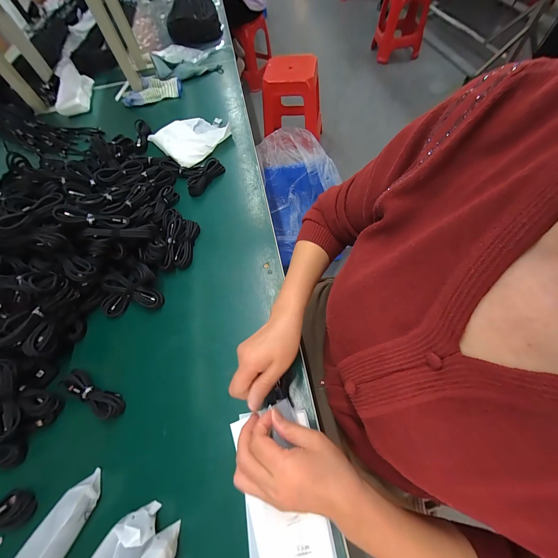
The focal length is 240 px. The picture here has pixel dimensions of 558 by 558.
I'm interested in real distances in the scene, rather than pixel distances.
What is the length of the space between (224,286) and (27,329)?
29.7cm

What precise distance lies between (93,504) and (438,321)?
46.6 cm

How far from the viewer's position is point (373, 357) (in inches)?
9.06

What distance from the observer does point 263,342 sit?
29.5 centimetres

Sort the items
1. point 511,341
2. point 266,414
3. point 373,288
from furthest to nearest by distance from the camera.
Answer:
1. point 266,414
2. point 373,288
3. point 511,341

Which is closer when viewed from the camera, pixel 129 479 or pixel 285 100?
pixel 129 479

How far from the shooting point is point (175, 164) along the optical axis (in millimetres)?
606

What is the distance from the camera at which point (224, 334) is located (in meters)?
0.419

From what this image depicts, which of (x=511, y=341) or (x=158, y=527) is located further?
(x=158, y=527)

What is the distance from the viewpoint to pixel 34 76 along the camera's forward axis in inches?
33.43

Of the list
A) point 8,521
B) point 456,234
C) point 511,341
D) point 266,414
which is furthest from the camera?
point 8,521

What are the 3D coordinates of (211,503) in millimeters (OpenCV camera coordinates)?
(-91, 302, 325)

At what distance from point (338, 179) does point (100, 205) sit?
1.133 meters

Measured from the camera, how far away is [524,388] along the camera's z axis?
143mm

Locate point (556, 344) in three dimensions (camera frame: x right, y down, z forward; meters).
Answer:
(0.154, 0.037, 0.134)

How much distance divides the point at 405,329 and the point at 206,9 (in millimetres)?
1452

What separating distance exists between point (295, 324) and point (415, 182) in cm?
20.1

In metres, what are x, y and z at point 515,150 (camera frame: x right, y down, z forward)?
(0.161, -0.088, 0.164)

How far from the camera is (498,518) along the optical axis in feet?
0.532

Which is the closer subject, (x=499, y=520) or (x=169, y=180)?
(x=499, y=520)

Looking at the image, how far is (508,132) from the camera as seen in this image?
0.172 meters

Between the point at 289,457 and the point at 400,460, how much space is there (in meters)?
0.098

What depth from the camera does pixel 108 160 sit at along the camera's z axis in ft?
1.818
